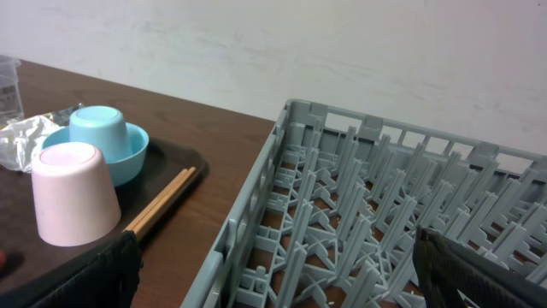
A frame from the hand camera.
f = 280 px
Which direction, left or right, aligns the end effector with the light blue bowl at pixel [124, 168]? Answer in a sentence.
The side of the gripper that the light blue bowl at pixel [124, 168] is on is the left.
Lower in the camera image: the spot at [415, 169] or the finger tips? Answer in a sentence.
The finger tips are lower in the camera image.
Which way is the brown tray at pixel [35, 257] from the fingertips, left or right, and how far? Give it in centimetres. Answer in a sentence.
The sideways correction needed to align the end effector with the brown tray at pixel [35, 257] is 21.9 centimetres to the left.
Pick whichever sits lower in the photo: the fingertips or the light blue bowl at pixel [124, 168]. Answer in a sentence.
The fingertips are lower in the photo.
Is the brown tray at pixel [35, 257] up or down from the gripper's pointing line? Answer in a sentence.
To aim directly at the brown tray at pixel [35, 257], the end effector must shift, in its own frame, down.
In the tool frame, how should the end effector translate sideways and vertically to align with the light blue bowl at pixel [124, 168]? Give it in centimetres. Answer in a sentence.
To line the gripper up with the light blue bowl at pixel [124, 168] in its own frame, it should move 18.1 centimetres to the left and 8.6 centimetres down.
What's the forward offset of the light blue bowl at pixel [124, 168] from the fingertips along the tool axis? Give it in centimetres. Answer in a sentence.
To be level with the light blue bowl at pixel [124, 168], the gripper must still advance 22.6 centimetres.
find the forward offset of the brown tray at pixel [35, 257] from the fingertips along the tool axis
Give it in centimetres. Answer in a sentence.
The approach-axis offset between the TCP and the brown tray at pixel [35, 257] is 11.8 centimetres.
